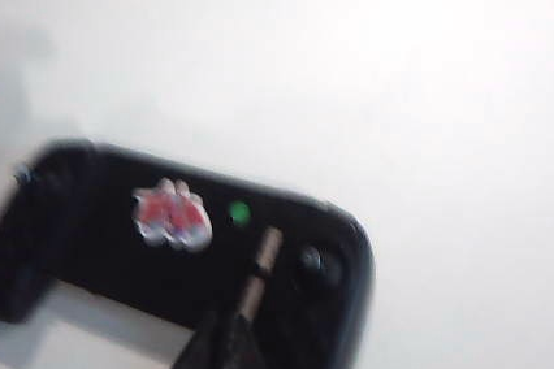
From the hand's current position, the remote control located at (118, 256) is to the left.
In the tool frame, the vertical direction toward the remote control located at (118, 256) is down.
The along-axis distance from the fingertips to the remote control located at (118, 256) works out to 0.170 m.
